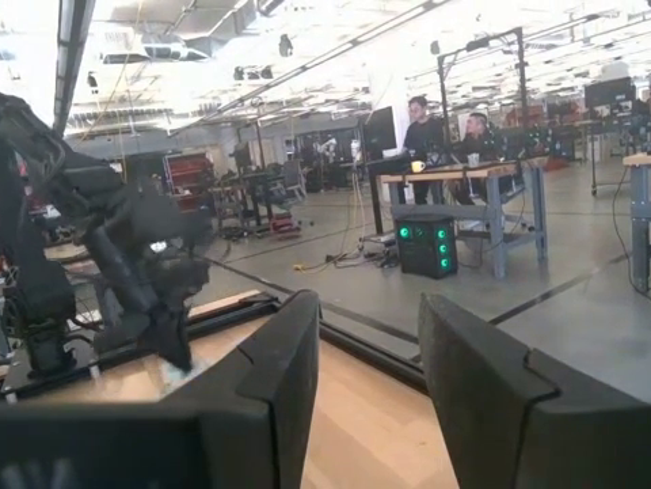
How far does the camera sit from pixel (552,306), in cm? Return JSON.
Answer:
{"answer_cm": 261.9}
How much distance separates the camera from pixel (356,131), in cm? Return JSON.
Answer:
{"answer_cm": 482.9}
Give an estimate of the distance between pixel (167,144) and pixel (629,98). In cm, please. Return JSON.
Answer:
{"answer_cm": 437.5}
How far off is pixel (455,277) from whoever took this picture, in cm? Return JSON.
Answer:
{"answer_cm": 337.1}
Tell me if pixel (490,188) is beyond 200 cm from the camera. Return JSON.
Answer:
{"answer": true}
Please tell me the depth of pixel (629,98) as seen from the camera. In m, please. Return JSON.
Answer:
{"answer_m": 3.492}
